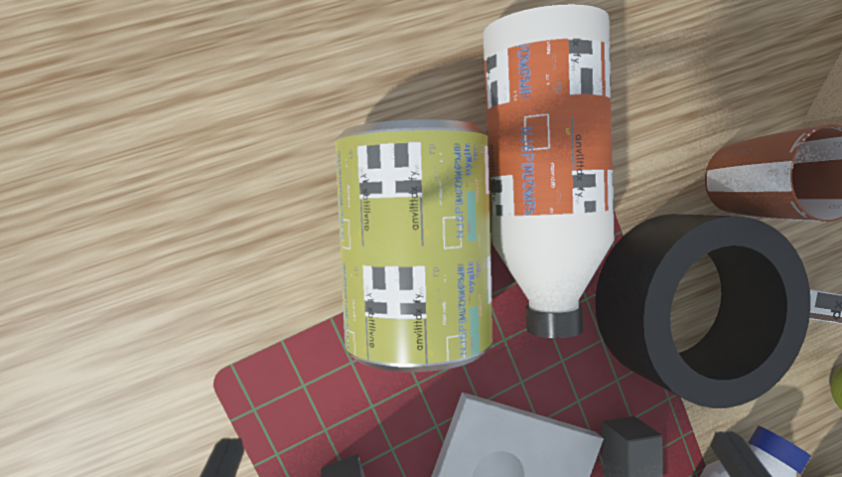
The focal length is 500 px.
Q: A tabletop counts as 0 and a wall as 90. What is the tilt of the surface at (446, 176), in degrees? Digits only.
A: 12
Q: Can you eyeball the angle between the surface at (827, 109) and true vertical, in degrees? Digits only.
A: 0
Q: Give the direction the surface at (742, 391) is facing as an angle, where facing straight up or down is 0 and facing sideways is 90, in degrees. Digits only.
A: 0
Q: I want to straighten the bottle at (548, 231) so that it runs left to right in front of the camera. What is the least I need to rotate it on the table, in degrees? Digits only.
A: 87
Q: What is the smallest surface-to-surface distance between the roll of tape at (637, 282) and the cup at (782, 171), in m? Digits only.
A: 0.01
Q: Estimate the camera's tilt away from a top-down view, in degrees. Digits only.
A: 12
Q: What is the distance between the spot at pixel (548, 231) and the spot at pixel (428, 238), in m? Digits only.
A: 0.06
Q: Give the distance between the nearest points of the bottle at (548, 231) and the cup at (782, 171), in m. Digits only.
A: 0.09
